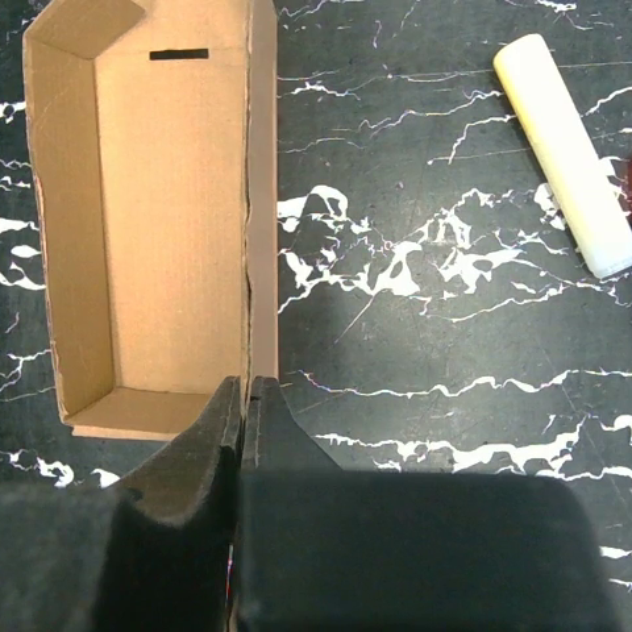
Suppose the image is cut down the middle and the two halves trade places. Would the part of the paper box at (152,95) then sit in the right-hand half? Yes
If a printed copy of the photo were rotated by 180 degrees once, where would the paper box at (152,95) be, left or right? Right
